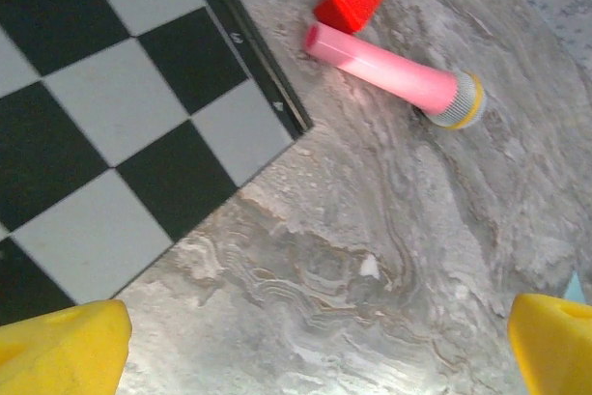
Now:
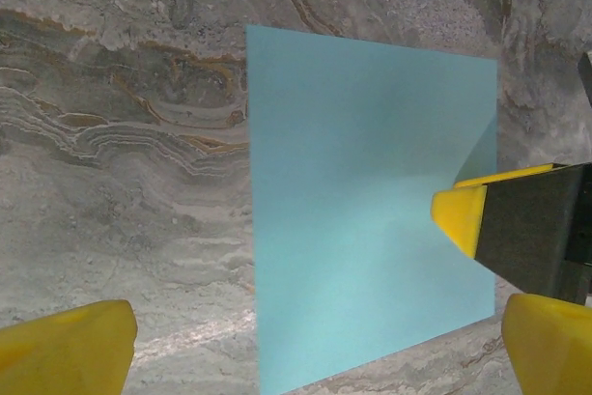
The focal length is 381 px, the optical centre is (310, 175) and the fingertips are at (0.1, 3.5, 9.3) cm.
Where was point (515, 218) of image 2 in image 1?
out of view
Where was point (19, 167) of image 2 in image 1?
[224, 299]
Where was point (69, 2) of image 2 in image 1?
[280, 200]
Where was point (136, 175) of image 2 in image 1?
[280, 318]
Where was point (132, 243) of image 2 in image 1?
[264, 369]
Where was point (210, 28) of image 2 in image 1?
[341, 228]
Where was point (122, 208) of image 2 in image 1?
[266, 340]
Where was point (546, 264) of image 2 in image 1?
out of view
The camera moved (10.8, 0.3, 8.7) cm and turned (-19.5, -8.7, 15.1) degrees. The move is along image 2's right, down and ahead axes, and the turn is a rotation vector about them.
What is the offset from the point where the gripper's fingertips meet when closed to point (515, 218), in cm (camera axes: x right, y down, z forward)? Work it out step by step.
Match in image 1: out of view, so can't triangulate
Estimated depth ≈ 16.6 cm
Right of the camera = (x - centre x) × depth / focal length = (515 - 310) × 16.6 / 381 = 8.9 cm
Down from the camera = (y - centre y) × depth / focal length = (218 - 175) × 16.6 / 381 = 1.9 cm
From the fingertips = (right, down, depth) - fingertips = (8.9, 1.9, 16.6) - (0.1, 3.5, 9.3) = (8.8, -1.6, 7.3) cm
If I closed now, would that point be between the fingertips? no
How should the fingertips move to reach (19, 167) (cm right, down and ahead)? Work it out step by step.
Match in image 1: (224, 299)
Lens distortion: small
With the camera's turn undone = (224, 299) rotated by (19.5, 8.7, -15.1) degrees = (302, 175)
Parallax in x = 302 - 19 = 283 px
Pixels from centre = 302 - 310 = -8 px
Depth = (focal length × move right - pixels from centre × move ahead) / parallax = (381 × 10.8 - (-8) × 8.7) / 283 = (4114.8 - (-69.6)) / 283 = 4184.4 / 283 = 14.8 cm
Right of the camera ≈ -11.5 cm
Down from the camera ≈ -0.3 cm
From the fingertips = (right, down, depth) - fingertips = (-11.5, -0.3, 14.8) - (0.1, 3.5, 9.3) = (-11.6, -3.8, 5.5) cm
If I closed now, would that point be between the fingertips? no
